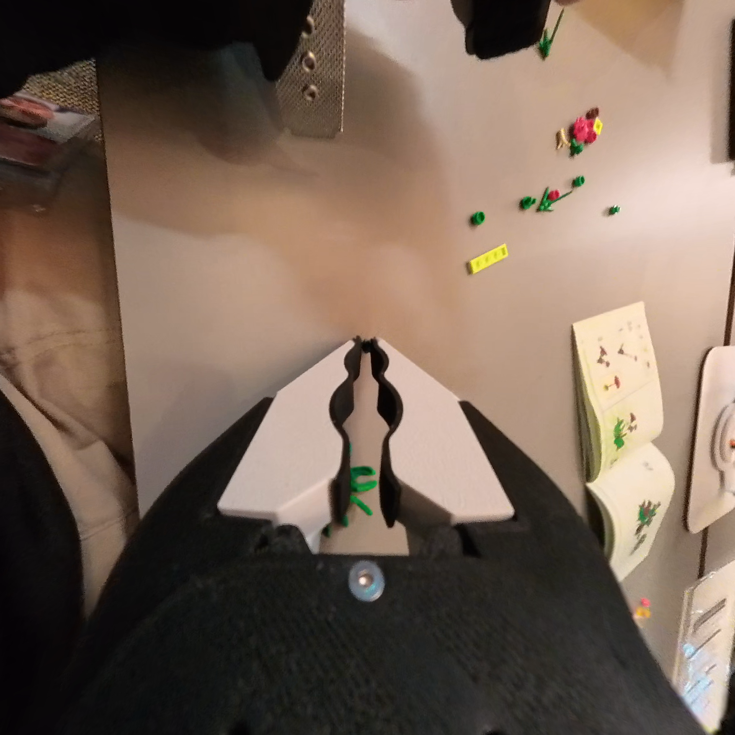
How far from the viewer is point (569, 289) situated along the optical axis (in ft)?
0.77

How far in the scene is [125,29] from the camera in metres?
0.11

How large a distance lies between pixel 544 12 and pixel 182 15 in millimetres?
115

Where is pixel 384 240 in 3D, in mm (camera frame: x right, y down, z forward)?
(9, -67, 162)

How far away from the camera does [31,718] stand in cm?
11.6

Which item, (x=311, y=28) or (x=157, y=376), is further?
(x=157, y=376)

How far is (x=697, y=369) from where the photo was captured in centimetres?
34.8

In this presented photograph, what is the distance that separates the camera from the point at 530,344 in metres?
0.22

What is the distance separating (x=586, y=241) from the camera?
237mm

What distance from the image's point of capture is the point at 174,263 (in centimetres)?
12.2

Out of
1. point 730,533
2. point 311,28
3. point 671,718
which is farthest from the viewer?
point 730,533

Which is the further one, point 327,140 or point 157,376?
point 327,140

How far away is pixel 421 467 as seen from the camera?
0.07 meters

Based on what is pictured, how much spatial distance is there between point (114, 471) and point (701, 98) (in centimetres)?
55.8

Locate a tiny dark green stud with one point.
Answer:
(366, 348)

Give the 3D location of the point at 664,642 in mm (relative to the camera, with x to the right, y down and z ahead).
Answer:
(360, 333, 374)

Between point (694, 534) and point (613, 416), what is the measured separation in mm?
304

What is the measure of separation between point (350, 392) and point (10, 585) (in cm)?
14.2
